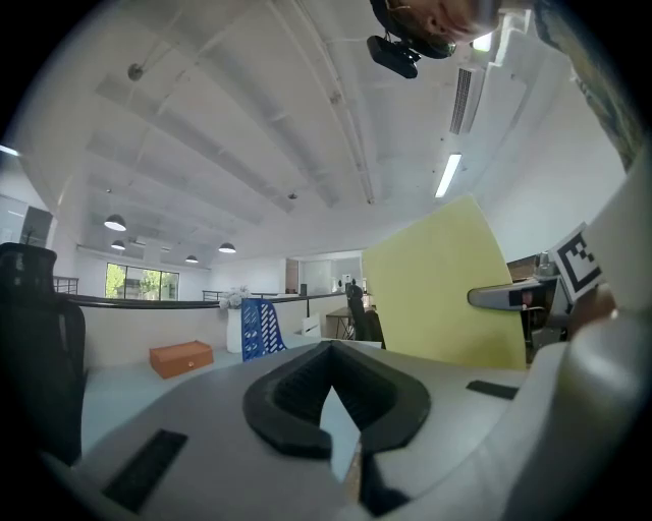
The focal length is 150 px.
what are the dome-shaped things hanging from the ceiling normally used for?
lighting up the room

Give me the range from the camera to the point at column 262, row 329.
0.5 metres

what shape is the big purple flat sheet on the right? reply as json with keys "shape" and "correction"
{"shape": "roughly rectangular", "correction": "the sheet is pale yellow, not purple"}

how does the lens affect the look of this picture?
it's a wide fisheye view with bent lines and dark corners.

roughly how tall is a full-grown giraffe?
about 5 metres

